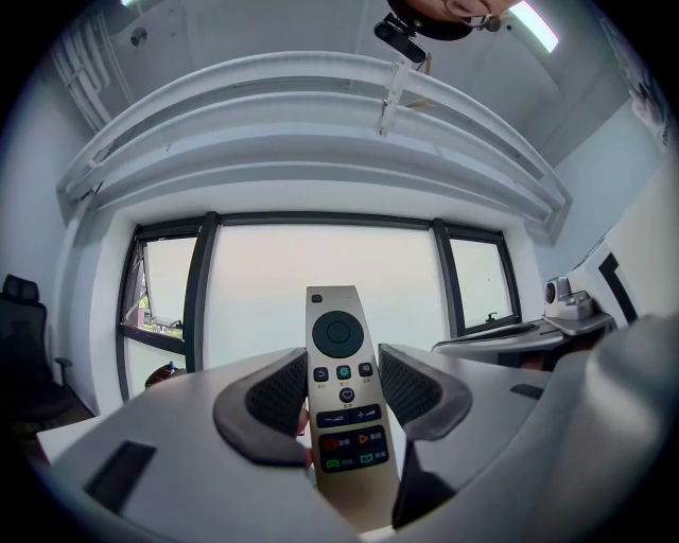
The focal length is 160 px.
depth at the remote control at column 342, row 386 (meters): 0.081
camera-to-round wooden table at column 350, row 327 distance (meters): can't see any round wooden table
